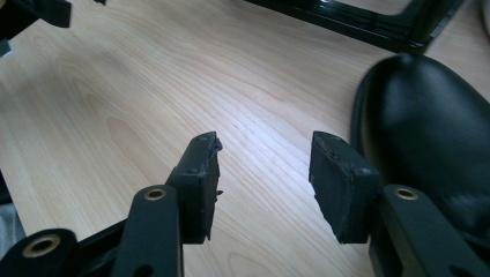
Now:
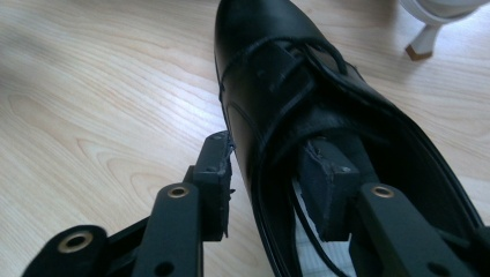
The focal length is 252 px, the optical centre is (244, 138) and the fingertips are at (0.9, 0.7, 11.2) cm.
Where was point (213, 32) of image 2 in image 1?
[349, 99]
